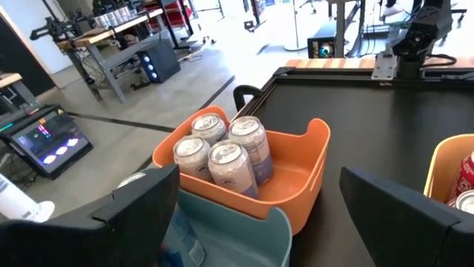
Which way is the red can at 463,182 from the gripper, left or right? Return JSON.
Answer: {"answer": "right"}
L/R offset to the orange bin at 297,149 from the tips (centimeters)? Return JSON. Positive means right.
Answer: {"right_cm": 10.2}
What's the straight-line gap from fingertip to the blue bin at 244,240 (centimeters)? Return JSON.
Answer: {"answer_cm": 31.5}
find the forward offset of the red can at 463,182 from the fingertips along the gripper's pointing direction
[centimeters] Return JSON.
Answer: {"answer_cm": 14.5}
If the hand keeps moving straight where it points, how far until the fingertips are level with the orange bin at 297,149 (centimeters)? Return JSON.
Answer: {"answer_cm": 33.6}
